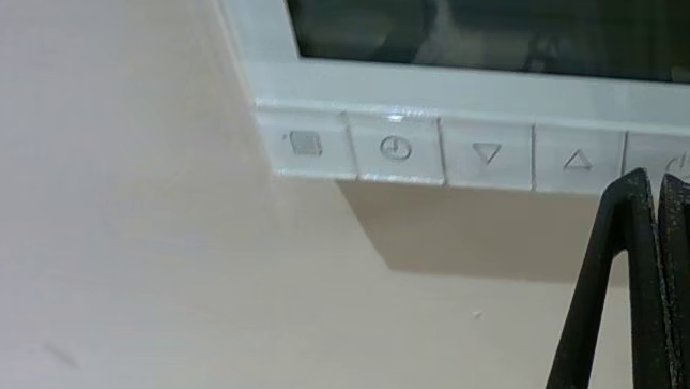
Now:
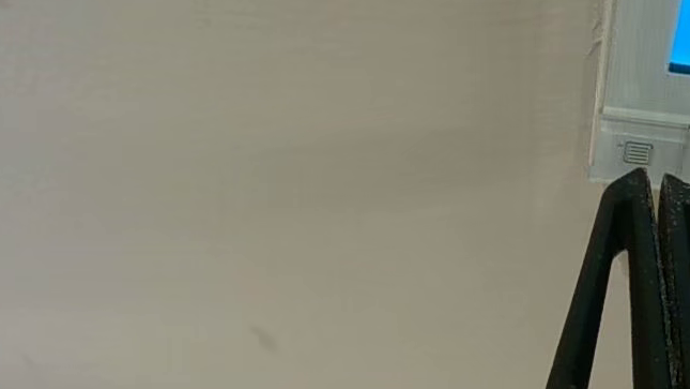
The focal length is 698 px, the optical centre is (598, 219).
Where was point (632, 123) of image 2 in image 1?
[287, 113]
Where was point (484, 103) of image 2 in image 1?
[184, 103]
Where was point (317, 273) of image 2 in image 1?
[89, 286]
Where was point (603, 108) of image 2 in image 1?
[254, 100]
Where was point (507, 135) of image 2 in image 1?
[219, 135]
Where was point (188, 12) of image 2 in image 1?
out of view
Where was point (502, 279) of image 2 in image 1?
[270, 280]
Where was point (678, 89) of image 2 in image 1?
[316, 76]
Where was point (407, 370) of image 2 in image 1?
[214, 378]
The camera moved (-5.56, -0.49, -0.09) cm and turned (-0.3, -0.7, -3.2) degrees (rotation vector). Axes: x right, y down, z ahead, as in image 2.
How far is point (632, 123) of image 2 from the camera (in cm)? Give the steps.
In image 1: (287, 113)
Lens distortion: small
With the camera's turn undone = (287, 113) rotated by (0.3, 0.7, 3.2) degrees = (303, 93)
Parallax in x = 303 - 632 = -329 px
Pixels from centre = 303 - 598 = -295 px
Depth = (focal length * move right - pixels from centre * move ahead) / parallax = (698 * (-5.56) - (-295) * (-0.09)) / (-329) = (-3880.88 - 26.55) / (-329) = -3907.43 / (-329) = 11.9 cm
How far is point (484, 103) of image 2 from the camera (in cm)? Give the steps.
In image 1: (184, 103)
Lens distortion: small
With the camera's turn undone = (184, 103) rotated by (0.3, 0.7, 3.2) degrees = (202, 78)
Parallax in x = 202 - 484 = -282 px
Pixels from centre = 202 - 598 = -396 px
Depth = (focal length * move right - pixels from centre * move ahead) / parallax = (698 * (-5.56) - (-396) * (-0.09)) / (-282) = (-3880.88 - 35.64) / (-282) = -3916.52 / (-282) = 13.9 cm
